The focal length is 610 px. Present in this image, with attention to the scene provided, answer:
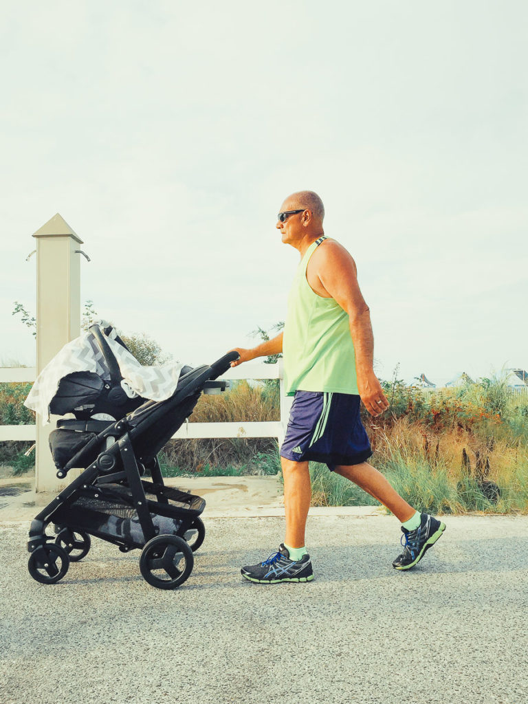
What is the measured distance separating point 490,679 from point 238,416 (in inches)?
241

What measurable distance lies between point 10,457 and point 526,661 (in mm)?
7068

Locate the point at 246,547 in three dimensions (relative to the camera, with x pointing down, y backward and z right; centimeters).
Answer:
(123, -386, -11)

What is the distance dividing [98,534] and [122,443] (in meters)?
0.52

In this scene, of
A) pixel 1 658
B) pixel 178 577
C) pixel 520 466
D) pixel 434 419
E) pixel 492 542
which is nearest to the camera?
pixel 1 658

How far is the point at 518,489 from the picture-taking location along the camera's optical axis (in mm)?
5156

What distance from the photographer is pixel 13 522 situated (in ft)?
14.7

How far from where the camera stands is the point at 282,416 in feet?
19.6

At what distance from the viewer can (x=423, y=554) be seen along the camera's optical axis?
134 inches

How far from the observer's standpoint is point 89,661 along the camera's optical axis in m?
2.30

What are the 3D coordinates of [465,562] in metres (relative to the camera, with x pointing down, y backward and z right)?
(1.22, -3.55, 1.16)

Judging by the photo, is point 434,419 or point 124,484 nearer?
point 124,484

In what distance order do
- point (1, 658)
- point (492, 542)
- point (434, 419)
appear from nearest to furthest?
point (1, 658) < point (492, 542) < point (434, 419)

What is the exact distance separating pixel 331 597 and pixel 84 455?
1451 millimetres

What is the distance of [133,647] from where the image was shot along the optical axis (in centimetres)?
241

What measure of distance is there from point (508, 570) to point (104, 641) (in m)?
2.22

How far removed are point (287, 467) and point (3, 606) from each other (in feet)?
5.05

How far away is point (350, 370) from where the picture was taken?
3.29m

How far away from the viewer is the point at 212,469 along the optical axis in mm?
7297

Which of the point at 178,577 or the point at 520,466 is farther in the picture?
the point at 520,466

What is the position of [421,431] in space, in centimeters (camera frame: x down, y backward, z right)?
(93, -722, 185)

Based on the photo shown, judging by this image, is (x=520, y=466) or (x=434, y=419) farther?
(x=434, y=419)

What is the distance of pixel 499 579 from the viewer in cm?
326
